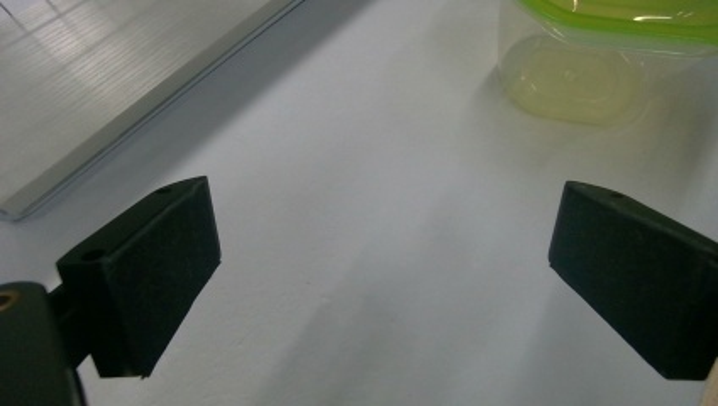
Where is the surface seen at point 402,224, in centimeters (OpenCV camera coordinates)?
(1.9, 0.9, 16.2)

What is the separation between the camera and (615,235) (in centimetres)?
7.7

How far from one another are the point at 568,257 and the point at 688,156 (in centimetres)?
13.0

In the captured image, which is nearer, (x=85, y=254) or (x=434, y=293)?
(x=85, y=254)

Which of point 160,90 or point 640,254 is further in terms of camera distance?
point 160,90

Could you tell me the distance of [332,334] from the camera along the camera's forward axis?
141 millimetres

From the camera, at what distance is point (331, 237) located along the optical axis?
6.36 inches

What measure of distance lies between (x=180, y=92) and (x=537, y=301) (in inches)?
8.35

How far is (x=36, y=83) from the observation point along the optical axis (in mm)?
210

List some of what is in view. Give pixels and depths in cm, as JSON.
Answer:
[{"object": "tub", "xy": [593, 58], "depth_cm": 20.3}]

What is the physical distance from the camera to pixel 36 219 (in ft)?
0.59

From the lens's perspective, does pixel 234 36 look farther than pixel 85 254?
Yes

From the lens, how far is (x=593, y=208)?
8.2 centimetres

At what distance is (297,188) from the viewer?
176 mm

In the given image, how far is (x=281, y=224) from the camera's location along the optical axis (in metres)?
0.17

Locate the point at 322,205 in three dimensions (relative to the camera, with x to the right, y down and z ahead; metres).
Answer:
(-0.017, 0.001, 0.170)

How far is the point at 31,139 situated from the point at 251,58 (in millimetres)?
123

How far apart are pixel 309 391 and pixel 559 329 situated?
0.10 metres
